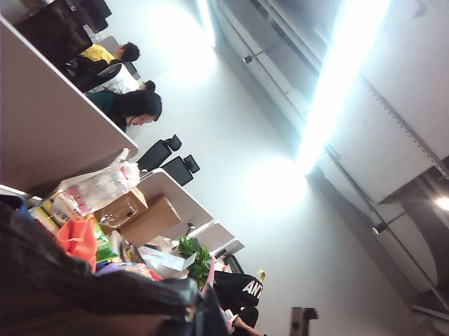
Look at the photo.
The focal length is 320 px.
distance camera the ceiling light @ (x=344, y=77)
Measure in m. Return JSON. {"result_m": 3.007}
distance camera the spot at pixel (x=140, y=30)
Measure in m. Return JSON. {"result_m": 5.247}
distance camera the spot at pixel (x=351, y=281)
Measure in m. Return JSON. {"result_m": 4.786}
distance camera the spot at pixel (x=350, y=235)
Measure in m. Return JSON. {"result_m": 4.984}
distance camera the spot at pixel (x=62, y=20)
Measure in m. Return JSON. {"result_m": 2.848}
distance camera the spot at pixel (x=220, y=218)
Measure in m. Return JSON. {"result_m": 4.961}
